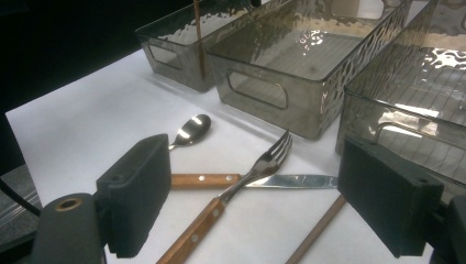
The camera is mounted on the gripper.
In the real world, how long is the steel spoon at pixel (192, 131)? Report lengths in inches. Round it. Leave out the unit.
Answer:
2
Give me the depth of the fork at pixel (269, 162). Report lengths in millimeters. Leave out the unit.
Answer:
229
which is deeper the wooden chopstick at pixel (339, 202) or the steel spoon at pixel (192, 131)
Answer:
steel spoon
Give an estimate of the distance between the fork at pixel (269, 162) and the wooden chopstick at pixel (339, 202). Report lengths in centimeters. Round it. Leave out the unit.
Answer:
7
